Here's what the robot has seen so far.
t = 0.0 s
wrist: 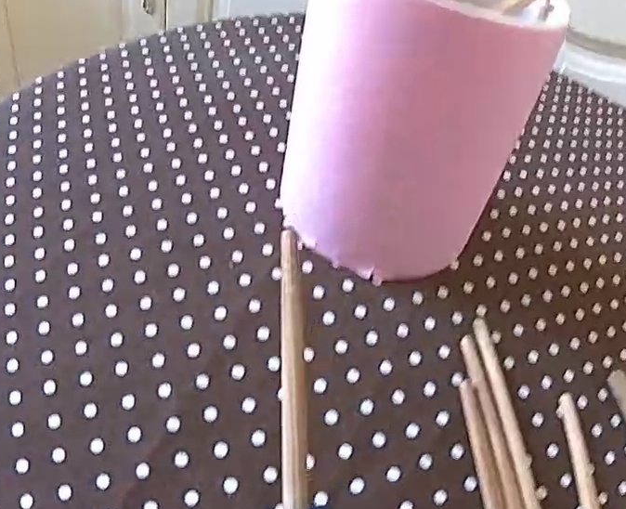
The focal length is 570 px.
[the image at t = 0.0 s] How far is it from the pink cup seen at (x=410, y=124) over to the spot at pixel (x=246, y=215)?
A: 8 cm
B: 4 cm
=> A
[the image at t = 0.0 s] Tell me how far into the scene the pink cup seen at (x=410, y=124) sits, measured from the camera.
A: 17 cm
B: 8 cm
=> A
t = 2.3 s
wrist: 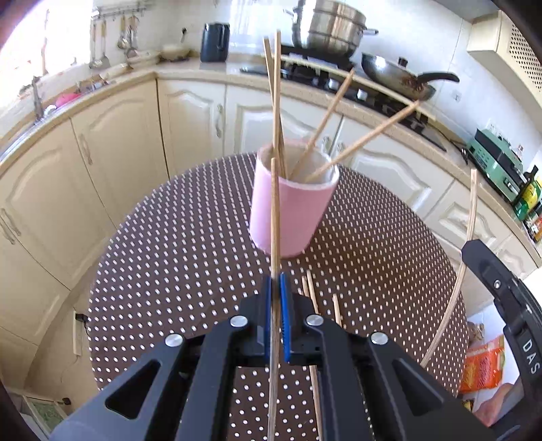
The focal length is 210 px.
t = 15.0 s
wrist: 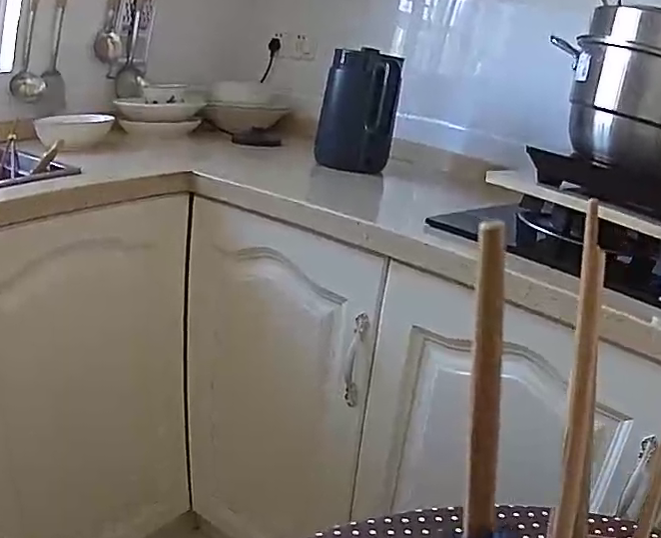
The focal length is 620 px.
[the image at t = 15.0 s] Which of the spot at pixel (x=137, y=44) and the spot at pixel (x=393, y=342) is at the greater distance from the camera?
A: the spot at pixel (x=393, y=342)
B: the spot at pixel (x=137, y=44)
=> B
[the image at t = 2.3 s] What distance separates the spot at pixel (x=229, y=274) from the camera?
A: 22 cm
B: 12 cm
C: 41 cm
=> A
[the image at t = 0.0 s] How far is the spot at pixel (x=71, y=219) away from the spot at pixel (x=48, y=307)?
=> 4 cm
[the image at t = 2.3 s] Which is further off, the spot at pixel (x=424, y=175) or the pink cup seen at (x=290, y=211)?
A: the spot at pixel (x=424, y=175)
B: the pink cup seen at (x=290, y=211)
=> A
